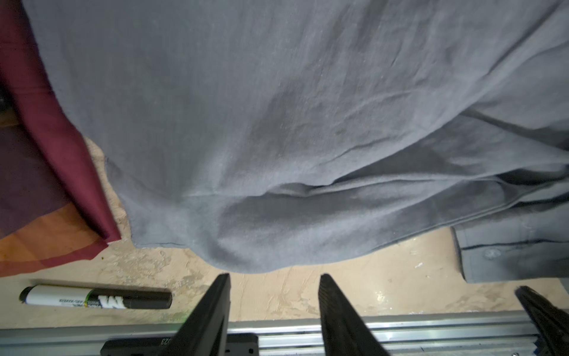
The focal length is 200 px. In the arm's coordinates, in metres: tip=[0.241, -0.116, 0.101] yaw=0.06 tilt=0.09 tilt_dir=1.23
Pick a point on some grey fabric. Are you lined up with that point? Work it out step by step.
Grey fabric: at (303, 131)
Where the gripper would land: (268, 212)
Offset right in the image ≈ 0.023 m
Offset up in the image ≈ 0.057 m
Image right, in the arm's axes = (cos(yaw), sin(yaw)) = (cos(0.06), sin(0.06)) = (0.998, 0.060)
Image up, in the arm's axes = (-sin(yaw), cos(yaw)) = (-0.060, 0.998)
Move = offset right × image right + offset up × image up = 0.023 × (0.998, 0.060) + 0.057 × (-0.060, 0.998) = (0.020, 0.058) m
Goal = tip + move = (0.241, -0.116) + (0.020, 0.058) = (0.261, -0.058) m
Distance to move = √(0.020² + 0.058²) = 0.061 m
Lined up (within 0.02 m)? 0.061 ≥ 0.02, so no
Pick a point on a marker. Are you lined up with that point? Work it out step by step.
Marker: at (42, 294)
Where the gripper would land: (268, 212)
Offset right in the image ≈ -0.230 m
Offset up in the image ≈ -0.103 m
Image right, in the arm's axes = (cos(yaw), sin(yaw)) = (cos(0.06), sin(0.06)) = (0.998, 0.060)
Image up, in the arm's axes = (-sin(yaw), cos(yaw)) = (-0.060, 0.998)
Move = offset right × image right + offset up × image up = -0.230 × (0.998, 0.060) + (-0.103) × (-0.060, 0.998) = (-0.223, -0.117) m
Goal = tip + move = (0.241, -0.116) + (-0.223, -0.117) = (0.018, -0.233) m
Distance to move = √((-0.223)² + (-0.117)²) = 0.252 m
Lined up (within 0.02 m)? 0.252 ≥ 0.02, so no
